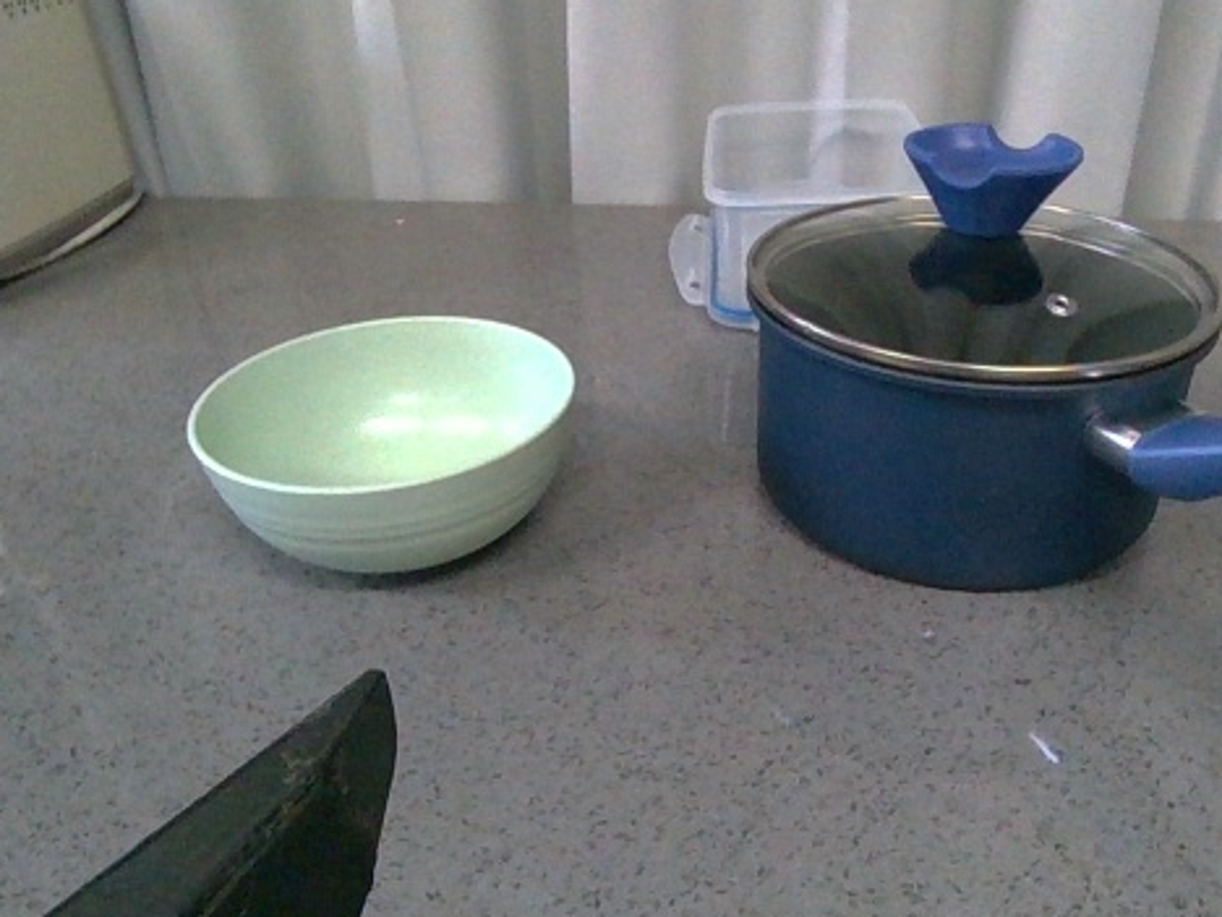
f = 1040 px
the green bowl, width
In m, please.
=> 0.125
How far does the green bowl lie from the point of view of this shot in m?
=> 0.433
